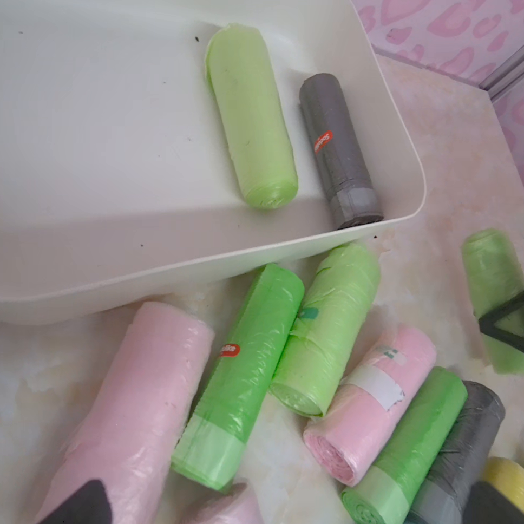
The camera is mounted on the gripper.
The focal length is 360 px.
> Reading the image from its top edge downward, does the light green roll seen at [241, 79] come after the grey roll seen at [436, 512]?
No.
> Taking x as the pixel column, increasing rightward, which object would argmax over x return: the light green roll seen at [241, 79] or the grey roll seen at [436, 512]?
The grey roll.
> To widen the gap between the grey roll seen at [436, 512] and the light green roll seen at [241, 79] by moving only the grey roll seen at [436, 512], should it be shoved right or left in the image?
Right.
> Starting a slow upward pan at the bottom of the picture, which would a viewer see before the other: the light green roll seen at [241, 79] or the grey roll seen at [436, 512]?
The grey roll.
